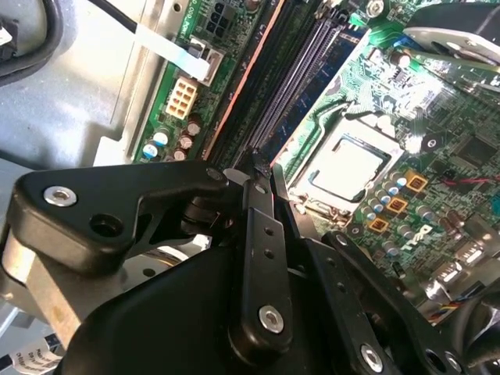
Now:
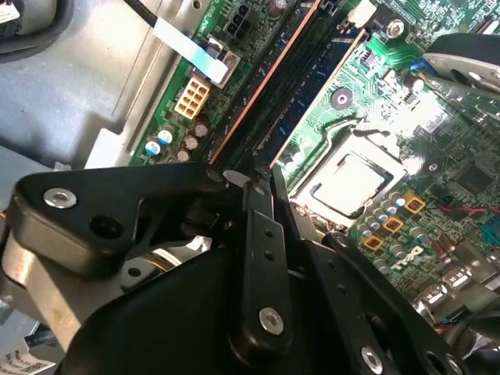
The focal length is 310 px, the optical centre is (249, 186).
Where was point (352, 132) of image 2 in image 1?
[344, 116]
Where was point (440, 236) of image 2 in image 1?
[448, 212]
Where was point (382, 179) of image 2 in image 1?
[380, 160]
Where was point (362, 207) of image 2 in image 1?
[364, 190]
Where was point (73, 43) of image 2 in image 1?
[66, 58]
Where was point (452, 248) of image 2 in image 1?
[461, 223]
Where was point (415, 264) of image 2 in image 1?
[425, 243]
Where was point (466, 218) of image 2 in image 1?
[473, 191]
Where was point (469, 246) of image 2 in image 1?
[479, 220]
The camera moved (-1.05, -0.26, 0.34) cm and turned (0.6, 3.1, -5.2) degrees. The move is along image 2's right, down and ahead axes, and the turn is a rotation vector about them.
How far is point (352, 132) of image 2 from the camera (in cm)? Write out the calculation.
Match in image 1: (344, 116)
Lens distortion: small
Corrected for the turn = (344, 116) rotated by (-0.6, -3.1, 5.2) degrees = (331, 128)
Parallax in x = 331 − 352 = -21 px
Pixels from centre = 331 − 249 = 82 px
Depth = (focal length × move right − pixels from centre × move ahead) ÷ parallax = (310 × (-1.05) − 82 × 0.34) ÷ (-21) = (-325.5 − 27.88) ÷ (-21) = -353.38 ÷ (-21) = 16.8 cm
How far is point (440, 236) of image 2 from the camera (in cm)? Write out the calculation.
Match in image 1: (448, 212)
Lens distortion: small
Corrected for the turn = (448, 212) rotated by (-0.6, -3.1, 5.2) degrees = (422, 231)
Parallax in x = 422 − 440 = -18 px
Pixels from centre = 422 − 249 = 173 px
Depth = (focal length × move right − pixels from centre × move ahead) ÷ parallax = (310 × (-1.05) − 173 × 0.34) ÷ (-18) = (-325.5 − 58.82) ÷ (-18) = -384.32 ÷ (-18) = 21.4 cm
